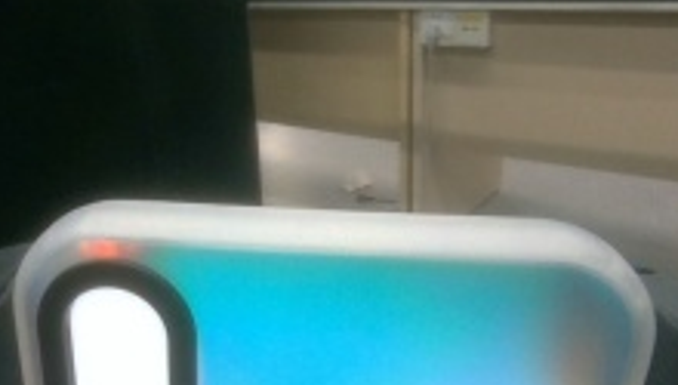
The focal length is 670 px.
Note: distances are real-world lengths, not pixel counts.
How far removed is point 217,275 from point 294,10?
6.157 ft

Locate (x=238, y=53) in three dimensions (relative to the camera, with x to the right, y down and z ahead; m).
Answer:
(-0.216, -0.294, 1.430)

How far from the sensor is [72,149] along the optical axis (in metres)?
1.447

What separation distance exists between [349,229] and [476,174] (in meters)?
2.145

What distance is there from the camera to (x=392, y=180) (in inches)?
98.56

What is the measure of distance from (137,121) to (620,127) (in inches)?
43.02

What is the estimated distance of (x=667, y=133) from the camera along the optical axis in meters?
1.547

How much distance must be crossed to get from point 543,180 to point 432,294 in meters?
2.482

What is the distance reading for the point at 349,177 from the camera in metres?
2.555

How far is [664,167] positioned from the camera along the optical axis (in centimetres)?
157.8

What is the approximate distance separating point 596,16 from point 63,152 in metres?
1.180

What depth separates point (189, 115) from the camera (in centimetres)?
154.9

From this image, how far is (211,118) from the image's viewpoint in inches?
60.11

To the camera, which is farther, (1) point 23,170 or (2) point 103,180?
(2) point 103,180

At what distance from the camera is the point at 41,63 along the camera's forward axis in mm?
1358

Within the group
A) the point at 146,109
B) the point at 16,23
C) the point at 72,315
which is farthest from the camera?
the point at 146,109

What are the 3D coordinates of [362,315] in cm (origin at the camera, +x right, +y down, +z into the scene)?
(0.2, 1.4, 7.6)

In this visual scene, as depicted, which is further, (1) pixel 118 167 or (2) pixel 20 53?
(1) pixel 118 167

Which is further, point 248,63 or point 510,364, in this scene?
point 248,63

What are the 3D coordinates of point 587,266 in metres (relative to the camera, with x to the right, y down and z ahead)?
(0.026, 0.008, 0.077)

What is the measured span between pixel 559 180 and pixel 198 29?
4.890ft

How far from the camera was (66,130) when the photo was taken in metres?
1.426

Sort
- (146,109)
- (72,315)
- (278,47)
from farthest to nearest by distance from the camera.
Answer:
(278,47) > (146,109) > (72,315)
